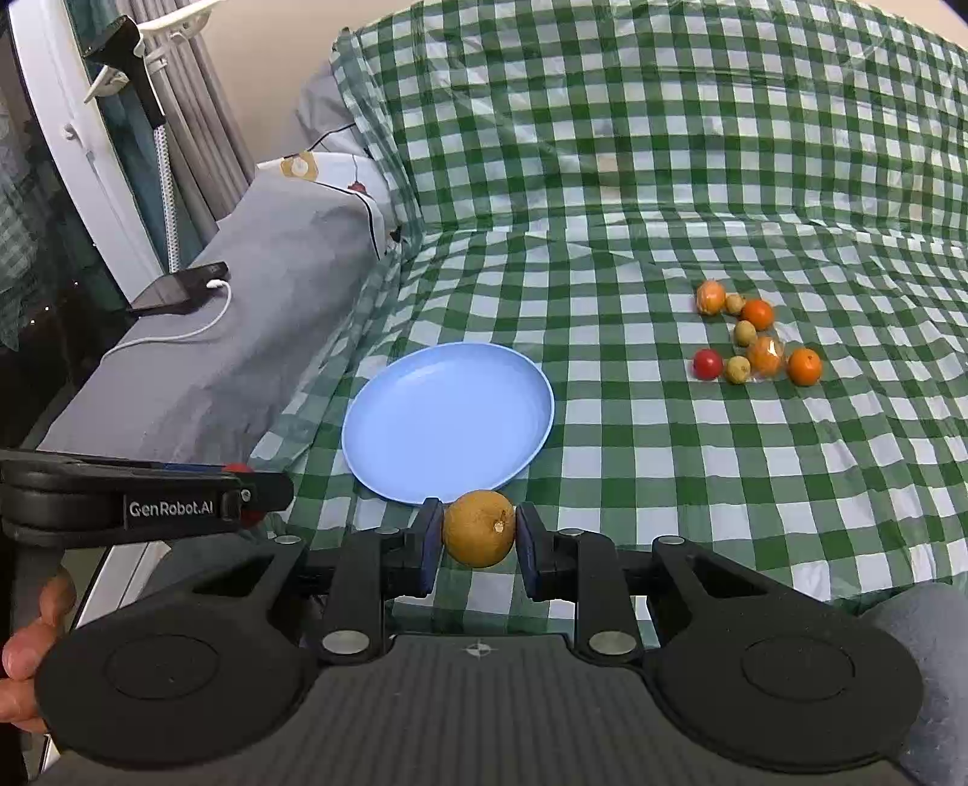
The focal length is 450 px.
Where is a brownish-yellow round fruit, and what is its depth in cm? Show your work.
Location: (478, 522)
Edges: (478, 491), (478, 567)
Span in the image = 567 - 491 = 76 px
True span: about 2.4 cm
Distance from the camera = focal length * true span / span in the image = 450 * 2.4 / 76 = 14.2 cm
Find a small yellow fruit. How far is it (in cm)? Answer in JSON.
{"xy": [744, 334], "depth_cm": 42.2}
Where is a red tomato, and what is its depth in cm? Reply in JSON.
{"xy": [707, 364], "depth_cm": 40.2}
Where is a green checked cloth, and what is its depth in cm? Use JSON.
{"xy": [576, 162], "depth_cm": 64.3}
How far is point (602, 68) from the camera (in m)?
0.534
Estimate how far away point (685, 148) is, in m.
0.584
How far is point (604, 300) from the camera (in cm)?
52.4
